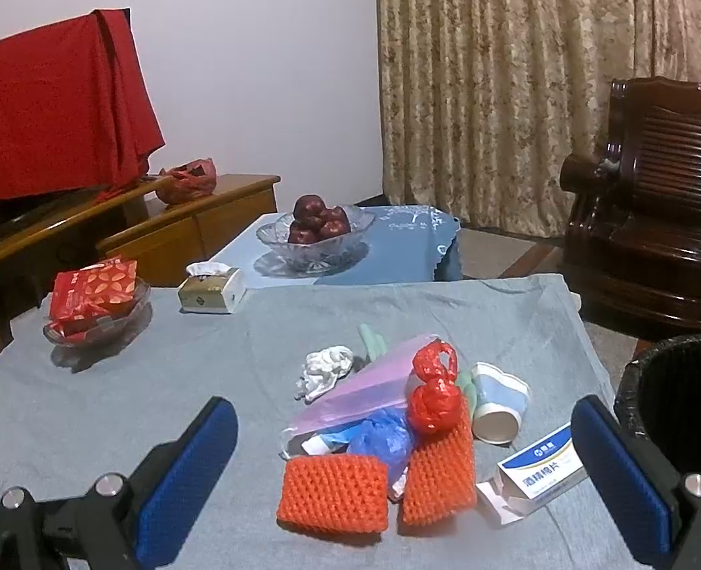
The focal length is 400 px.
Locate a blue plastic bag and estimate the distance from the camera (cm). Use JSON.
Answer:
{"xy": [382, 435], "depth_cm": 36.5}

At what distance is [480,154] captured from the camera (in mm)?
2316

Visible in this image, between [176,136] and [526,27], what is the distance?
1.939 meters

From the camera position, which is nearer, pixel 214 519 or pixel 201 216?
pixel 214 519

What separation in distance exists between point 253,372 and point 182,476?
1.717 feet

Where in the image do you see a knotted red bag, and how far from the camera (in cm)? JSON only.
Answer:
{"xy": [433, 395], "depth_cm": 35.8}

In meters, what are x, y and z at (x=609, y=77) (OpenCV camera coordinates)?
(1.284, -1.092, 1.559)

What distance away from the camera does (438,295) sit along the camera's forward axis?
67.8 cm

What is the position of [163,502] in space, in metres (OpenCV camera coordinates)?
(-0.042, 0.045, 0.071)

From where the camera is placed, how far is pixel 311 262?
872 millimetres

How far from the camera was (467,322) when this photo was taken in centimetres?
61.6

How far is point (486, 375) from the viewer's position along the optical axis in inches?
16.61

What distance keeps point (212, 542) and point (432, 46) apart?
2671 mm

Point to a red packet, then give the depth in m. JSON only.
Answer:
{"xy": [95, 297], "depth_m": 0.691}

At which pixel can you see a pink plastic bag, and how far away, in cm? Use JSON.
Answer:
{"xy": [364, 395], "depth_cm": 41.4}

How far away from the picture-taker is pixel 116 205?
118.0 centimetres

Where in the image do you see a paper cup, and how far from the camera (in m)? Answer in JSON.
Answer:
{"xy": [499, 402], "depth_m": 0.385}

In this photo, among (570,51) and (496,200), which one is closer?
(570,51)

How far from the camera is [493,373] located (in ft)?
1.407

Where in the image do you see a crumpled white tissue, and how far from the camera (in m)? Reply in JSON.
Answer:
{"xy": [326, 370], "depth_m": 0.512}

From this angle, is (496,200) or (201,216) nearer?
(201,216)

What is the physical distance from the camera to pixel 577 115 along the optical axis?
1.822 meters

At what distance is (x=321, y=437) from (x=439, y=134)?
240.0 cm
